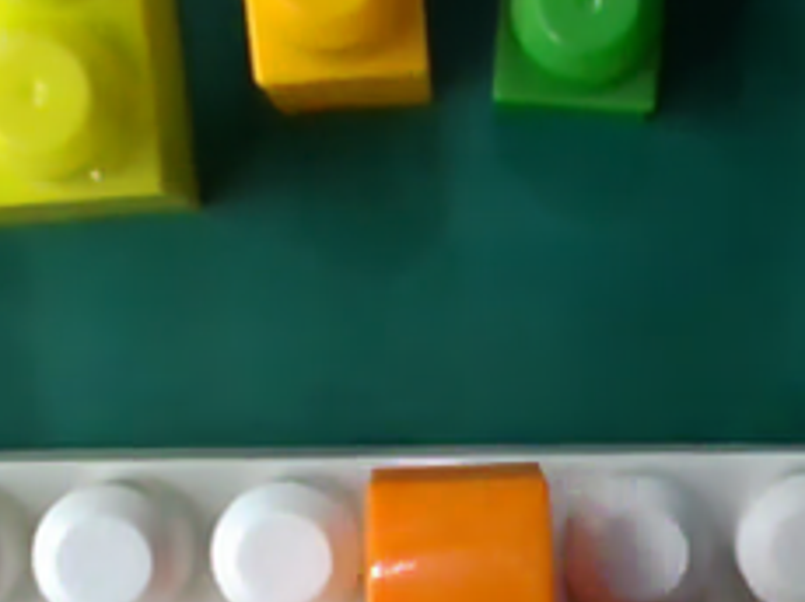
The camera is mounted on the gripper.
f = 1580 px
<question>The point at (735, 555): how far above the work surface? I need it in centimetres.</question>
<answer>3.4 centimeters.</answer>
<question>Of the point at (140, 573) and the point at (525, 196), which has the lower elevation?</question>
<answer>The point at (525, 196).</answer>
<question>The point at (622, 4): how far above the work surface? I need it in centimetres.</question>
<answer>3.9 centimeters.</answer>
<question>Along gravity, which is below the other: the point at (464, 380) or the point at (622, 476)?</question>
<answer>The point at (464, 380).</answer>
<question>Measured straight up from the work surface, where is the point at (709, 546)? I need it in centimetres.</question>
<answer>3.5 centimeters.</answer>
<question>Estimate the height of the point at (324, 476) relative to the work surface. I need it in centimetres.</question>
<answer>2.9 centimeters.</answer>
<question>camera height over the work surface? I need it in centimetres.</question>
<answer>31.9 centimeters.</answer>
